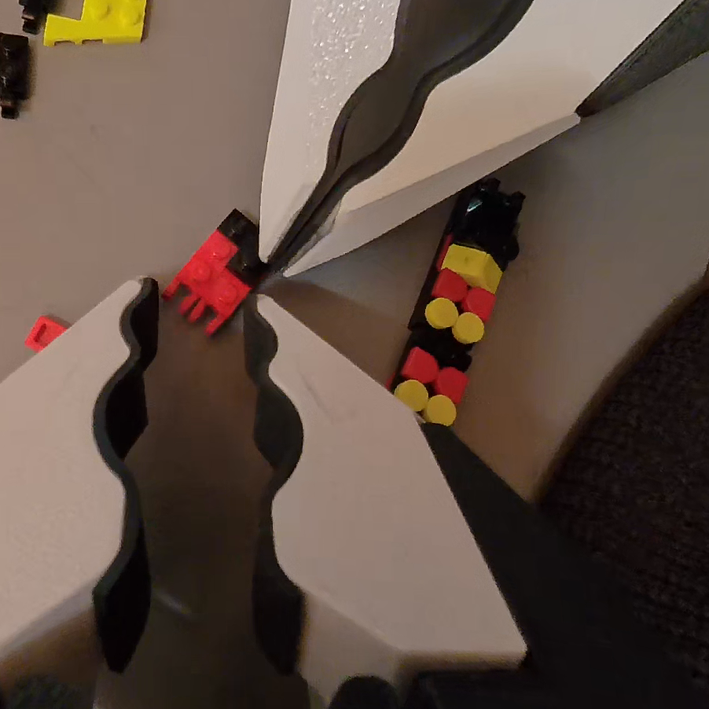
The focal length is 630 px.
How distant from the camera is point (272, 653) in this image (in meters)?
0.080

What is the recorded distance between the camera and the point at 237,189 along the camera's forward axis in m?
0.164

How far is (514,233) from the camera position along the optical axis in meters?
0.185

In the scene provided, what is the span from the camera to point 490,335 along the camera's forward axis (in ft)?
0.618

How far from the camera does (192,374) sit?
14.8cm

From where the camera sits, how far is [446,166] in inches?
5.02

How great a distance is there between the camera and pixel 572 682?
2.67 inches

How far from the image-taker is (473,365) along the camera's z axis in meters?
0.184

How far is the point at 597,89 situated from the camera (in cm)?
12.2
